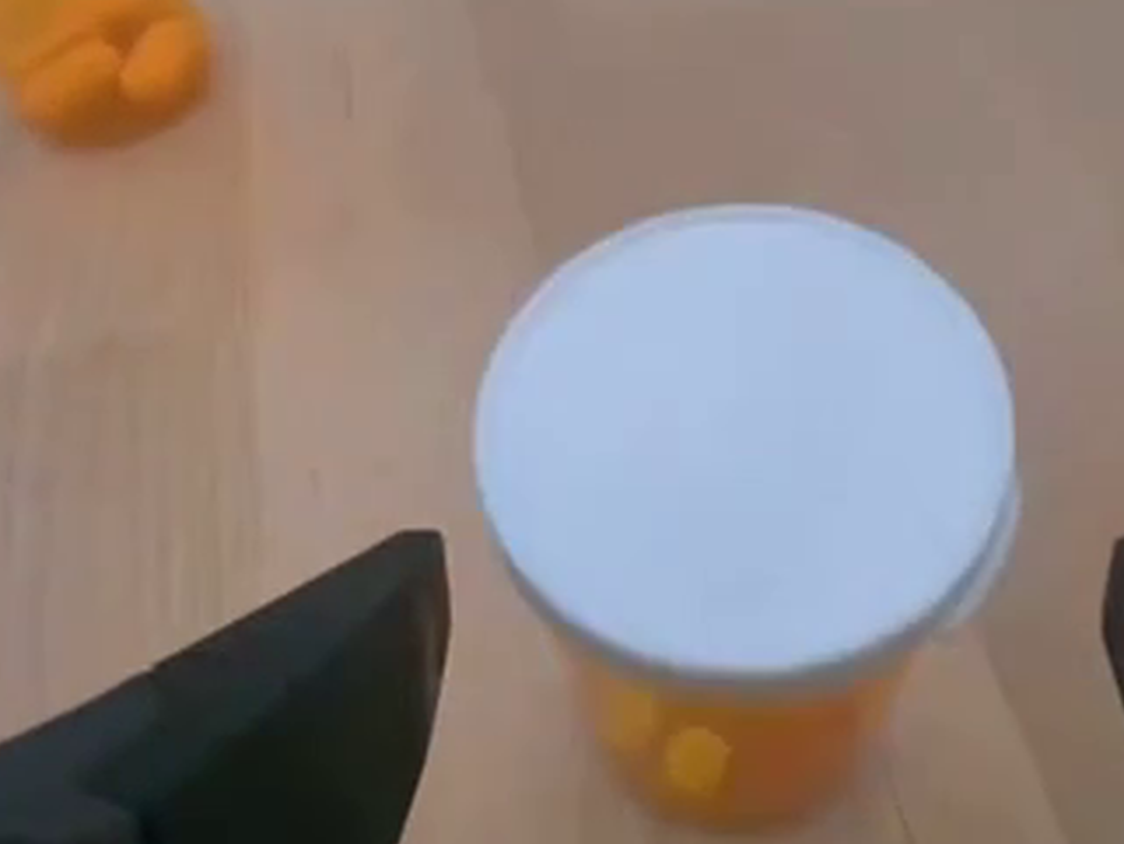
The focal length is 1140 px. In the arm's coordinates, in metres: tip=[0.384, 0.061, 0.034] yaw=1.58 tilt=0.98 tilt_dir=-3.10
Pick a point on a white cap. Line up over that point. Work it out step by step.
White cap: at (744, 400)
Going straight down, the gripper lands at: (779, 606)
Gap right in the picture ≈ -0.003 m
Gap up in the picture ≈ 0.009 m
Picture right, in the arm's axes = (cos(yaw), sin(yaw)) = (cos(1.58), sin(1.58)) = (-0.009, 1.000)
Picture up, in the arm's axes = (-sin(yaw), cos(yaw)) = (-1.000, -0.009)
Move = gap right × picture right + gap up × picture up = -0.003 × (-0.009, 1.000) + 0.009 × (-1.000, -0.009) = (-0.009, -0.003) m
Target = tip + move = (0.384, 0.061) + (-0.009, -0.003) = (0.375, 0.058) m
Distance to move = √((-0.009)² + (-0.003)²) = 0.009 m
Lined up to begin with (within 0.02 m)? 0.009 < 0.02, so yes
